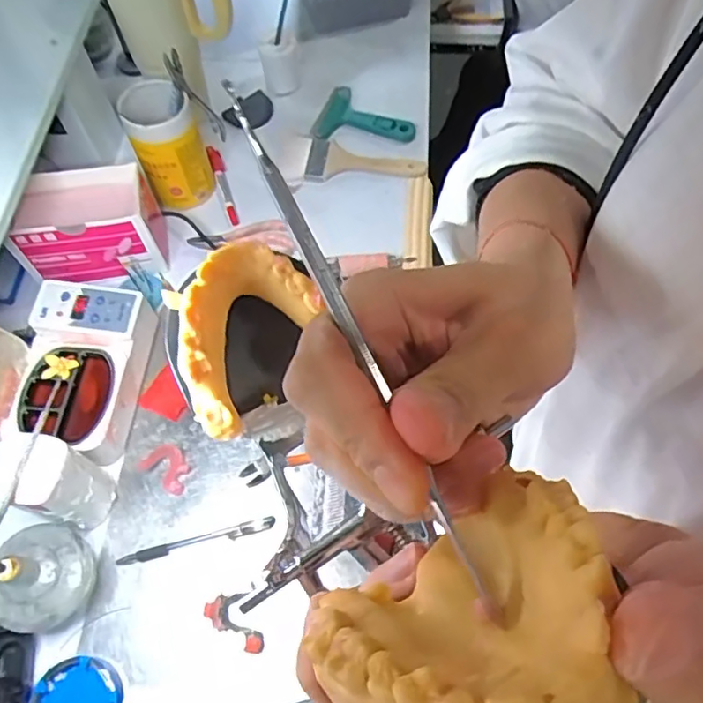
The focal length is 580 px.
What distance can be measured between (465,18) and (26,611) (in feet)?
4.018

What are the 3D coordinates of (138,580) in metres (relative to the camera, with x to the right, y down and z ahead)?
(-0.211, 0.227, 0.571)

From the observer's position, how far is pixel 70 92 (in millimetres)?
685

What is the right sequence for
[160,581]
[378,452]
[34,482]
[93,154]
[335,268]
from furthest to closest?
[93,154], [335,268], [160,581], [34,482], [378,452]

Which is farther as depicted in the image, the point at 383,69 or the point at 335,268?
the point at 383,69

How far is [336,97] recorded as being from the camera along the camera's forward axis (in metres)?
0.872

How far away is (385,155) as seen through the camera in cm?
82.0

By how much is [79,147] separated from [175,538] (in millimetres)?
532

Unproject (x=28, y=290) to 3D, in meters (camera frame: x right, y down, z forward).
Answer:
(-0.382, -0.071, 0.704)

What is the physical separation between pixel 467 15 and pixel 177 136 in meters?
0.778

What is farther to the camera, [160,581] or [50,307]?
[50,307]

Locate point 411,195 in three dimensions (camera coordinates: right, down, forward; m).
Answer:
(0.083, -0.213, 0.801)

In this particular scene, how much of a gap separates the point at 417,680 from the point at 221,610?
0.497 metres

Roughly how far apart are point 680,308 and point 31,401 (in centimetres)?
60.2

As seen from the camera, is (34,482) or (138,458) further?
(138,458)

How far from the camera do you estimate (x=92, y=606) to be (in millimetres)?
565

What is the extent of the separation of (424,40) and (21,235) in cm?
67.9

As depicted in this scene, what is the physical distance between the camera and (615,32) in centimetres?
28.8

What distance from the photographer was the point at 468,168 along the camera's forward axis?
1.067 ft

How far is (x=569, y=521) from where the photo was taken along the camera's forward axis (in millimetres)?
125

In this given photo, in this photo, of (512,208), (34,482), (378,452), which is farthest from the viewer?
(34,482)

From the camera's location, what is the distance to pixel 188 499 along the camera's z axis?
602 millimetres

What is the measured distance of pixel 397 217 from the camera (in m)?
0.839
